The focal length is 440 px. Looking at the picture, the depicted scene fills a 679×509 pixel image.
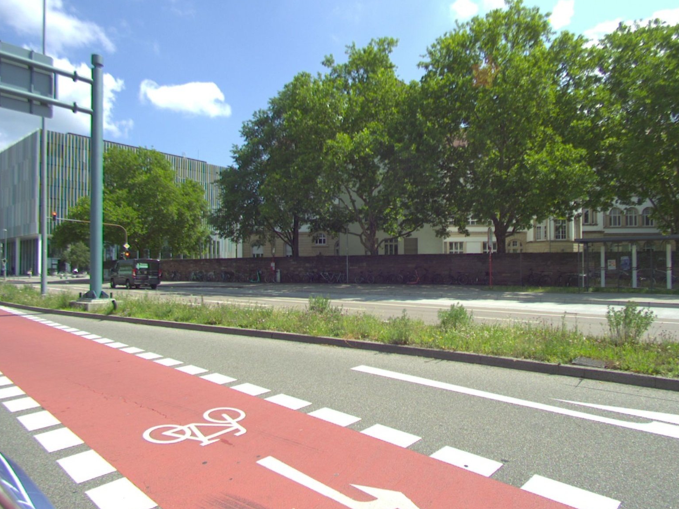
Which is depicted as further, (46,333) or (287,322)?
(46,333)

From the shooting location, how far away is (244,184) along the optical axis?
34.8 m

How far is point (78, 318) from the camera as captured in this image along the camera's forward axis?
40.6ft

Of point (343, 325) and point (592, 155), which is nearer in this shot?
point (343, 325)

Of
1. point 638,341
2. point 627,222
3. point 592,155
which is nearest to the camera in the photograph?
point 638,341

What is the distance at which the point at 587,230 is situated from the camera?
56.6m

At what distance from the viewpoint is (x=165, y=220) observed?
5217cm

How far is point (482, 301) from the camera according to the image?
1998 centimetres

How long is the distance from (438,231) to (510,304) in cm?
2082

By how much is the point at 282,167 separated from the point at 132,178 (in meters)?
29.3

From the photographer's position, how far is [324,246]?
194 ft

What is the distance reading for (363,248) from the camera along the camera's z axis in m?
44.7

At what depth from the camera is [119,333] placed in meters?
9.43

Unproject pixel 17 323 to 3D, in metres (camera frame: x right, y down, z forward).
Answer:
(-8.16, 1.70, 11.60)

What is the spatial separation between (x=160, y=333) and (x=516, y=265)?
25.5 m

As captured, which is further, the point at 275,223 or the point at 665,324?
the point at 275,223

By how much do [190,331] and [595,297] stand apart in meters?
16.4

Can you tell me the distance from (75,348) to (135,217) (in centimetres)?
4472

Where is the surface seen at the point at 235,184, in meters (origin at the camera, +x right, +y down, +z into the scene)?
(-8.21, -5.41, 35.47)

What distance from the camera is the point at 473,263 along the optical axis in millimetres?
30501

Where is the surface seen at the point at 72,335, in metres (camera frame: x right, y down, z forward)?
(-5.49, 1.62, 9.34)

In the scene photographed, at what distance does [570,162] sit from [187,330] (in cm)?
2123

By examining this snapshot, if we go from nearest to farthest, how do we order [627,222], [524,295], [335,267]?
[524,295] → [335,267] → [627,222]
